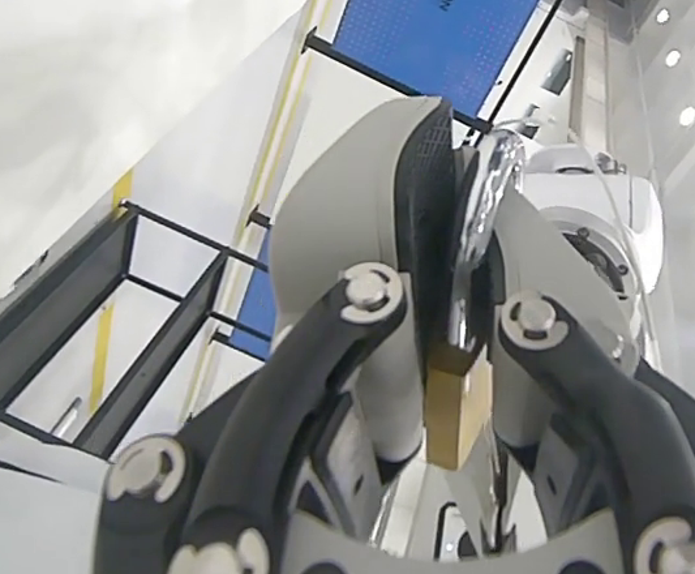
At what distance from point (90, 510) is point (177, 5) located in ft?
1.169

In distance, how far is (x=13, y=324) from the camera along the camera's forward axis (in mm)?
2056

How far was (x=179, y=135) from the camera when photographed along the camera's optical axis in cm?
254.8

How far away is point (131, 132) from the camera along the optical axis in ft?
1.269

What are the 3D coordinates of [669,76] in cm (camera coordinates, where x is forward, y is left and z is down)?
(1045.2, -599.0, -385.3)

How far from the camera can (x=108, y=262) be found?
7.965 ft

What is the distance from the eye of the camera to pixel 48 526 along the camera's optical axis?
0.488 meters

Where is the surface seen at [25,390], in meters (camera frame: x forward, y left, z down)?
(2.542, 1.132, 0.352)

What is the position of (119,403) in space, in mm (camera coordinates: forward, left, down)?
(2070, 659, 330)

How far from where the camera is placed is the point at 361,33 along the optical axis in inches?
133.65

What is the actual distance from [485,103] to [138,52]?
3.335m

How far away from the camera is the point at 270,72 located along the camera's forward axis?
3.239 meters

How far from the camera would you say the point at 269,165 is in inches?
170.72

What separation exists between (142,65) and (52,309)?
2069 millimetres

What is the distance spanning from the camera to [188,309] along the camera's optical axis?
226.7 cm
